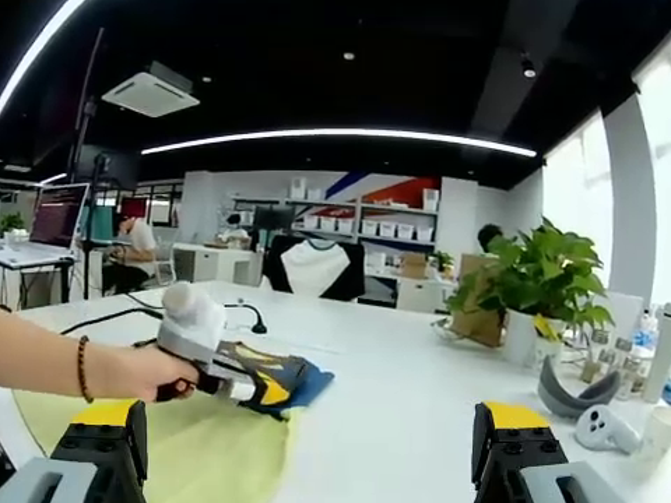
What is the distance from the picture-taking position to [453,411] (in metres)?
0.376

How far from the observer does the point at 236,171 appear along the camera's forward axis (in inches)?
232.36

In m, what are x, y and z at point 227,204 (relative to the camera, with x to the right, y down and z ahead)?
(-2.240, -1.006, 5.826)

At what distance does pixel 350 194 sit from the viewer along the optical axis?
5526mm

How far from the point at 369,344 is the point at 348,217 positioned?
15.944 ft

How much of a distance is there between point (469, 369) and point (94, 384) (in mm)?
653

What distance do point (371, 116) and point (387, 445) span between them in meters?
3.964

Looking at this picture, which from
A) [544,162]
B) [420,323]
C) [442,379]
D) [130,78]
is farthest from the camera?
[544,162]

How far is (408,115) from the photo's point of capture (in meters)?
3.470

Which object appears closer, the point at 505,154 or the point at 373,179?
the point at 505,154

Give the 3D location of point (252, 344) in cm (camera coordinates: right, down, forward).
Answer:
(-17.4, 19.5, 58.1)

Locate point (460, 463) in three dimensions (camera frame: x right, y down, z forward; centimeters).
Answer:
(15.1, 23.6, 25.1)

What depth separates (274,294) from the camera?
121.2 centimetres

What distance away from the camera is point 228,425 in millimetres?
284

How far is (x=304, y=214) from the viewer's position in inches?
222.53

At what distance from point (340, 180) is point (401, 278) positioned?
3.120 meters

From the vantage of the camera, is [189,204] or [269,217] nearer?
[269,217]

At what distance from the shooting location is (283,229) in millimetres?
4207

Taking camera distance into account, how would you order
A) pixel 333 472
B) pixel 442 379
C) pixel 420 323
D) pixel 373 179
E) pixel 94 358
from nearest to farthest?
1. pixel 94 358
2. pixel 333 472
3. pixel 442 379
4. pixel 420 323
5. pixel 373 179

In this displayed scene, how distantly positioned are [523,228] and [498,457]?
16.654ft

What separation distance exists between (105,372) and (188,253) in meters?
3.859

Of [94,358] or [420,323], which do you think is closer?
[94,358]

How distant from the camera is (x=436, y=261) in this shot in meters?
3.186
